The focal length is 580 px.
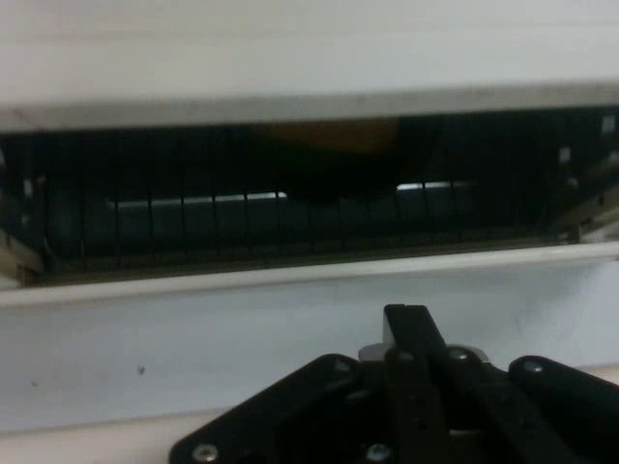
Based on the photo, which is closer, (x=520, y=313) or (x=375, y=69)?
(x=375, y=69)

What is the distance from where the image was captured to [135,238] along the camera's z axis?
17.66 inches

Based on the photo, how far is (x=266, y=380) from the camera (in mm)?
456

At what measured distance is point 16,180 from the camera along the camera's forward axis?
1.229 ft

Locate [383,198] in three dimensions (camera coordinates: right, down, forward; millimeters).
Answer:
(60, -27, 477)

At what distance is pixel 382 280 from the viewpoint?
48.6 cm

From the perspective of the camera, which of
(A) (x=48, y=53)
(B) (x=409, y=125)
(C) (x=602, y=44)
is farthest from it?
(B) (x=409, y=125)

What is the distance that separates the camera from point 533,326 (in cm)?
49.0

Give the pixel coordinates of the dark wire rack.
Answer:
(193,227)

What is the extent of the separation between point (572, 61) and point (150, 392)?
37.2 cm

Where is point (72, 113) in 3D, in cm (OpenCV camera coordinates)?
(-6.8, -3.4, 16.9)

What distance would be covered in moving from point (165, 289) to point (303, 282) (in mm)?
109

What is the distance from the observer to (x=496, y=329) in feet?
1.595

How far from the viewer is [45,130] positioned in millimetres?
175

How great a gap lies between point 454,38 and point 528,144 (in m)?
0.317

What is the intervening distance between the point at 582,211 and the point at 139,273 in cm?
32.4

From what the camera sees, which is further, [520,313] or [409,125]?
[520,313]

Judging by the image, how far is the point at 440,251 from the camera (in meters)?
0.462
